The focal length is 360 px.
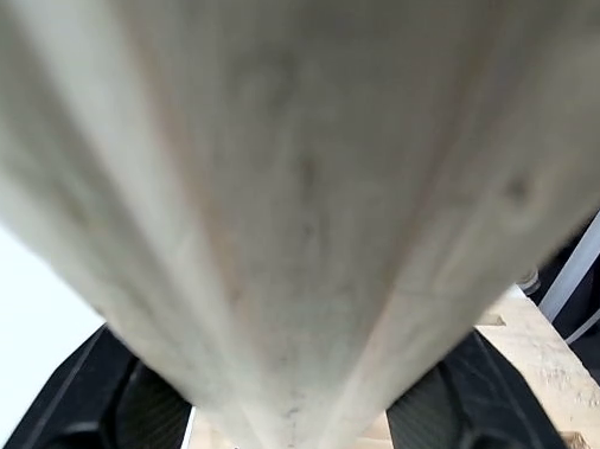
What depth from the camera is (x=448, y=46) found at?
0.115 ft

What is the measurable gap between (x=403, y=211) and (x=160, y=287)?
36 millimetres

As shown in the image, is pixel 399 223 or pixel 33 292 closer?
pixel 399 223

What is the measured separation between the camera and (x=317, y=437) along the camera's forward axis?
77 mm

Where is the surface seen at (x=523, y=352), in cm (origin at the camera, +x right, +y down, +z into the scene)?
(16.0, 9.2, 25.8)

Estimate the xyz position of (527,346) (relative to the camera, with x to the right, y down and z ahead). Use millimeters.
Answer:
(165, 89, 262)

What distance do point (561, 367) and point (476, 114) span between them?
28.9 cm

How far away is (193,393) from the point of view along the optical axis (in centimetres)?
6.9

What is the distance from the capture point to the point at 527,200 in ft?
0.143

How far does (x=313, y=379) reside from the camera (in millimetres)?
63

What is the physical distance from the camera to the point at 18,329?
8.92 inches

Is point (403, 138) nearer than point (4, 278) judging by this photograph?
Yes

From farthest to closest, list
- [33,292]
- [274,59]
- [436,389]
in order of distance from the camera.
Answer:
1. [33,292]
2. [436,389]
3. [274,59]

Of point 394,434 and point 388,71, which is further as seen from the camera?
point 394,434

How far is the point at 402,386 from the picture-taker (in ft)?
0.215

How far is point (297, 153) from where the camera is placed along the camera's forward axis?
0.040 meters

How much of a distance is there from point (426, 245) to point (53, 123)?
4.6cm

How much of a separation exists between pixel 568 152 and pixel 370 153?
0.072 feet

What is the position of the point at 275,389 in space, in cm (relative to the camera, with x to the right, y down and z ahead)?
(-0.4, 3.0, 6.4)

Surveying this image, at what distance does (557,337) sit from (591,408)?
0.054 meters

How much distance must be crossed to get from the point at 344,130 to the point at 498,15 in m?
0.017

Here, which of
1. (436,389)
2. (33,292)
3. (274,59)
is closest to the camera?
(274,59)

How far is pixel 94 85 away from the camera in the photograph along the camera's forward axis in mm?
37
